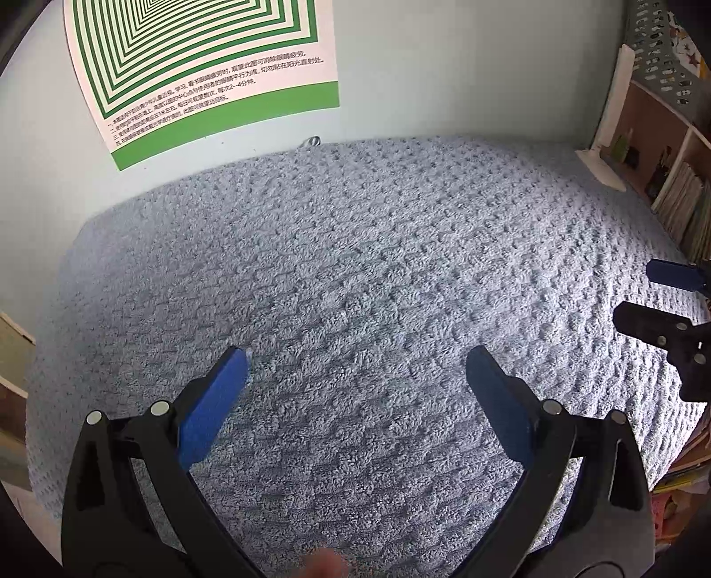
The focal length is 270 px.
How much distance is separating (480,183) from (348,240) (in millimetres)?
219

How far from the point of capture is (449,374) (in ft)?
0.690

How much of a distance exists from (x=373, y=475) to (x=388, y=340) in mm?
117

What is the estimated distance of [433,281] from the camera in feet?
0.868

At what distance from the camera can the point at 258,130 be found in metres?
0.396

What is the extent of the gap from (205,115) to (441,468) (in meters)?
0.552

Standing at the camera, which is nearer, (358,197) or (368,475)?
(368,475)

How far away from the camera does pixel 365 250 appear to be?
0.295 metres

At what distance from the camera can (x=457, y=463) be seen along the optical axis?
16.7 centimetres

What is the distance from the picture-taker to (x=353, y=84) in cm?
36.5

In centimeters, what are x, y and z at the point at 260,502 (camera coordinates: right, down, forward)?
(-7.6, 17.8, 15.6)

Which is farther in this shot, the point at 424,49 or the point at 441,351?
the point at 424,49

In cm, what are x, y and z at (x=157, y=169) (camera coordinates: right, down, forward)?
(-37.2, -20.9, 38.5)

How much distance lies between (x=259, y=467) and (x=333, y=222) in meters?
0.271

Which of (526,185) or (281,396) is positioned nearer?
(281,396)

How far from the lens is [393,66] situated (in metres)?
0.347

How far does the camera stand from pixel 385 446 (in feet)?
0.597

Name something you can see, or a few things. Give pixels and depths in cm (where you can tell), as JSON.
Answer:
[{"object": "green-and-white striped poster", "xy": [200, 66]}, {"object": "blue-grey textured blanket", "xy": [355, 266], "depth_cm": 28.3}]
